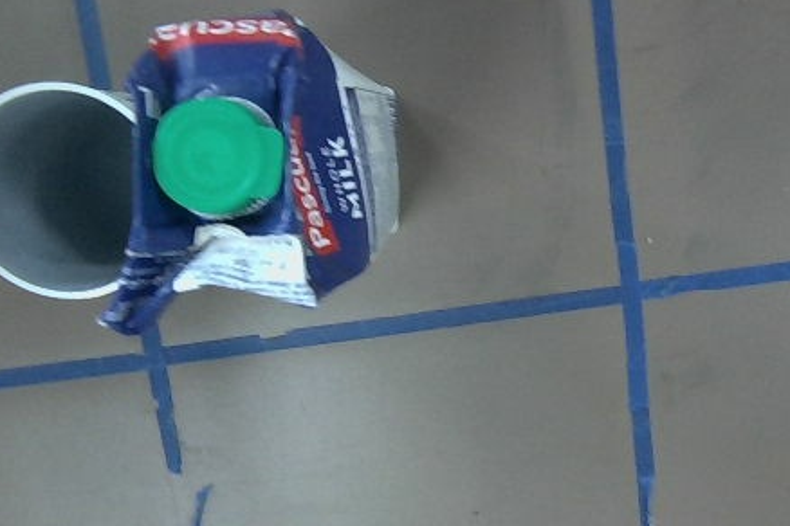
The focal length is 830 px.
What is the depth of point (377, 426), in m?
0.44
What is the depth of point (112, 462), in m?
0.44
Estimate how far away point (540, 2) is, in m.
0.40
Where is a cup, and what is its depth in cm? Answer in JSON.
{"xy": [36, 168], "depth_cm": 36.9}
